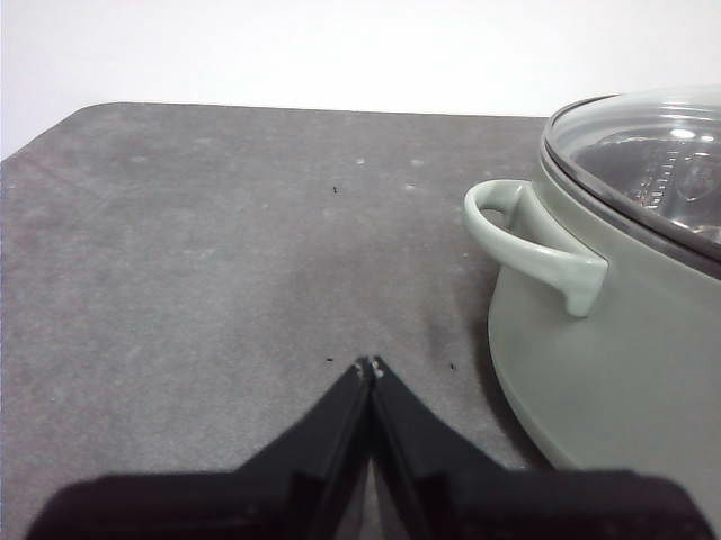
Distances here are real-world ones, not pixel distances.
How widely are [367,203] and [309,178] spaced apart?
8.2 cm

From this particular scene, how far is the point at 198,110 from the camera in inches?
28.07

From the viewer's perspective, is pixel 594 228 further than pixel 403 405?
Yes

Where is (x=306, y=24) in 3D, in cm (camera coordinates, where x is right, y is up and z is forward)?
(-8.4, 33.4, 69.5)

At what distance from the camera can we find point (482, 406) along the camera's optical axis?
28.5 cm

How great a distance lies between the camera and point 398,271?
39.5cm

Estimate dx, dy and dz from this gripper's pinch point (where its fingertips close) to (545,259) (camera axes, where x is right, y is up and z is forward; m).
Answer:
(0.064, 0.031, 0.052)

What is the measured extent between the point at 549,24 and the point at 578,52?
6.2 centimetres

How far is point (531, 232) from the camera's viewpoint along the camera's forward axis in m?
0.217

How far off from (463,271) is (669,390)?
23.1 centimetres

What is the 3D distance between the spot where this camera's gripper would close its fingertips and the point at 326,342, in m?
0.193

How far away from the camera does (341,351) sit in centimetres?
31.7

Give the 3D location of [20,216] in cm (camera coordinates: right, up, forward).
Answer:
(-29.7, 4.6, 43.9)

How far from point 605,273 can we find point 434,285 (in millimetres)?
204

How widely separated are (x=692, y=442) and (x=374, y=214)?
338 millimetres

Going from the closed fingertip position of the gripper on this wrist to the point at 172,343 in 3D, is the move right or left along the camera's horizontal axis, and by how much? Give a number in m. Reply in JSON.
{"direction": "left", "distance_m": 0.120}

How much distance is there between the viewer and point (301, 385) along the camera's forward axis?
0.292m

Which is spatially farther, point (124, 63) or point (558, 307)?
point (124, 63)

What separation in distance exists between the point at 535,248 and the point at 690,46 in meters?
0.742

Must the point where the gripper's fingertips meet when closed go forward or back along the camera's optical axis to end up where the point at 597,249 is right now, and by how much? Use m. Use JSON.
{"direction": "forward", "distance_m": 0.051}

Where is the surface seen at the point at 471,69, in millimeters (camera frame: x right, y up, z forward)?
(147, 291, 740)

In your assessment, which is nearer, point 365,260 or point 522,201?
point 522,201

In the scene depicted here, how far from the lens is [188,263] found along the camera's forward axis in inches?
15.35

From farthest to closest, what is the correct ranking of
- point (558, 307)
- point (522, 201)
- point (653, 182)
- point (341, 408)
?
point (653, 182) → point (522, 201) → point (558, 307) → point (341, 408)

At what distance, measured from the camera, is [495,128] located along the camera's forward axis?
2.336 ft

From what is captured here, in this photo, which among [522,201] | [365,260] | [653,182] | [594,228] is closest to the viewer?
[594,228]

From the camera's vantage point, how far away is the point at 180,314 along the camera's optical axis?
13.32 inches
